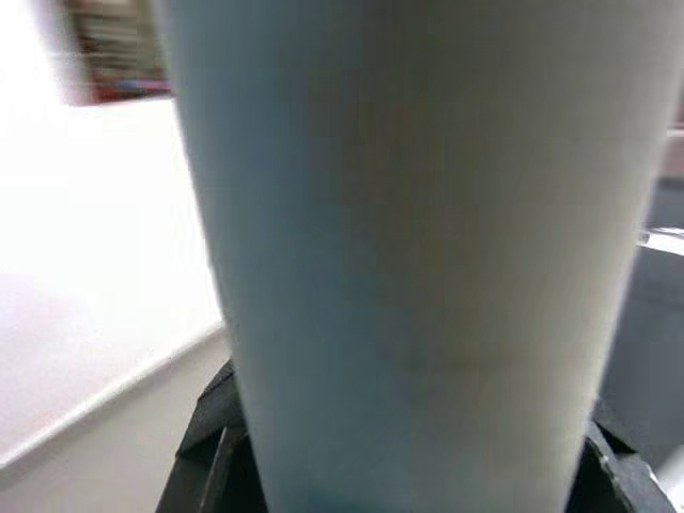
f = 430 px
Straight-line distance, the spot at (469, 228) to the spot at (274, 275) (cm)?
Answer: 2.1 cm
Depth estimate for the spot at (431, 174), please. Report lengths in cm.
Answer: 4.1 cm
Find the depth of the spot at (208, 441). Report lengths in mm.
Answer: 66 mm
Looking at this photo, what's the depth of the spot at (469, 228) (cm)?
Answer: 4.3 cm
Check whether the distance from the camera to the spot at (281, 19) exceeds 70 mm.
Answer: no
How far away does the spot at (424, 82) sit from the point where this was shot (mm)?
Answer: 38 mm
